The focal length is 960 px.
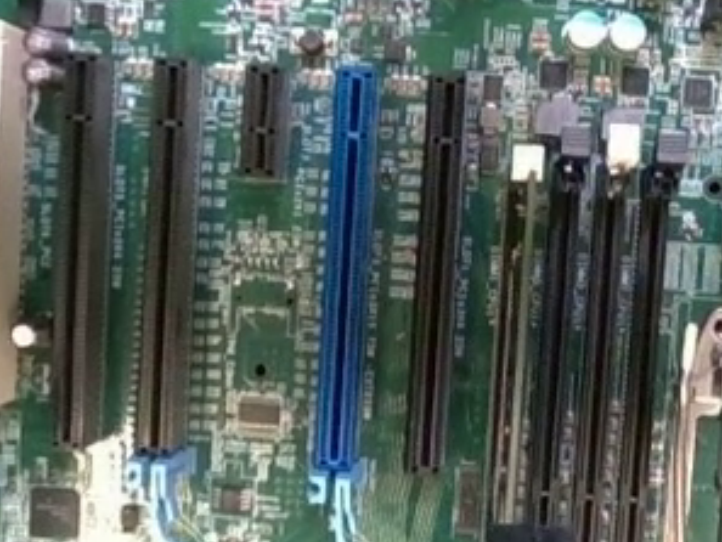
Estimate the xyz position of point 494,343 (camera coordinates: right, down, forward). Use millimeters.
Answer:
(31, 17, 220)

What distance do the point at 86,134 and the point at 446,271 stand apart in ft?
0.281

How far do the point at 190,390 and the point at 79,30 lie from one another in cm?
8.7

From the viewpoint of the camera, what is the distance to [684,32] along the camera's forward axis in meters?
0.213

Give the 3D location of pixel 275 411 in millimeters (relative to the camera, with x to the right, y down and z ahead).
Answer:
(-19, 33, 227)

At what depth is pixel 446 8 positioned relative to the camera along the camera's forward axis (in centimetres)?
21.9

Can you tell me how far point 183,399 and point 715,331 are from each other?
0.125 metres

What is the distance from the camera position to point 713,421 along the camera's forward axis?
0.217m

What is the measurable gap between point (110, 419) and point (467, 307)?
0.088 meters

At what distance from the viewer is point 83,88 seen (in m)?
0.219

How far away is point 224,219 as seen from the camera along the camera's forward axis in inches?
8.90

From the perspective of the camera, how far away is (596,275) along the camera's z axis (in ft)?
0.705

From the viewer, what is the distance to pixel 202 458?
9.03 inches

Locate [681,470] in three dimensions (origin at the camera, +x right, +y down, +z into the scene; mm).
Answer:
(72, 44, 207)

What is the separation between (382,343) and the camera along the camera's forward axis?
224mm

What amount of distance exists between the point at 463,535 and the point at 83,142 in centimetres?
12.5

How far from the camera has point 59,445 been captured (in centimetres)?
22.2

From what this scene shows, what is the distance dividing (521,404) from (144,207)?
98 millimetres
